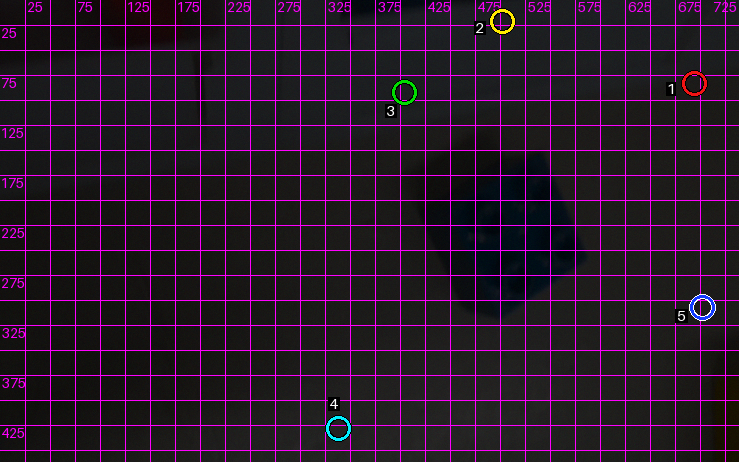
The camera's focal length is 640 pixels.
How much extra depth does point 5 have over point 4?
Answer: approximately 1.6in
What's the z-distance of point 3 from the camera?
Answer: approximately 5.6in
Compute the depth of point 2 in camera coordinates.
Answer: approximately 5.7in
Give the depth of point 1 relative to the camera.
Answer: approximately 8.6in
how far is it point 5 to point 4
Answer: approximately 5.1in
